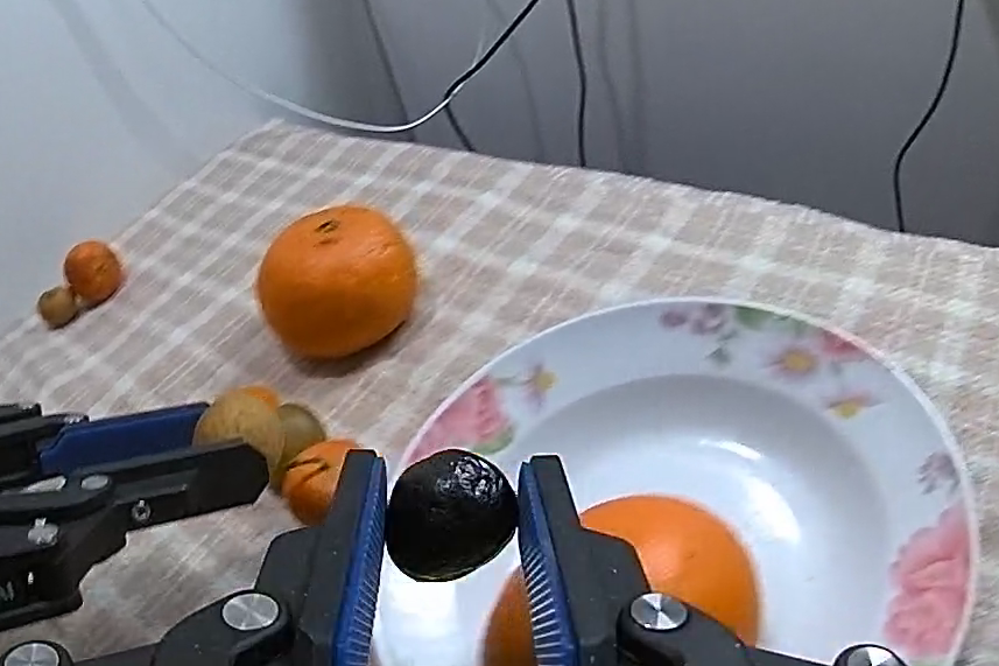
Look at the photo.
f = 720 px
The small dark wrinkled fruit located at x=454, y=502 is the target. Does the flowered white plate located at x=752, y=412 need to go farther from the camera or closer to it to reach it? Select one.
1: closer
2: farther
1
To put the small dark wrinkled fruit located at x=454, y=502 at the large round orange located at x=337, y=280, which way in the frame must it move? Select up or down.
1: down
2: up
2
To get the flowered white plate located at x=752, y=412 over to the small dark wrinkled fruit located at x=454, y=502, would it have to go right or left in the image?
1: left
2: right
1
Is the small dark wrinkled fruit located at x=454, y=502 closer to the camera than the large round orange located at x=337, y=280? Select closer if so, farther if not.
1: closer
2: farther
1
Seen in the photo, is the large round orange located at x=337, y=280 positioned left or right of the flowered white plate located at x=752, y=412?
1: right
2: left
2
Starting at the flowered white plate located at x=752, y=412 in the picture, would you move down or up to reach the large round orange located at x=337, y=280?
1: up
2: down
1
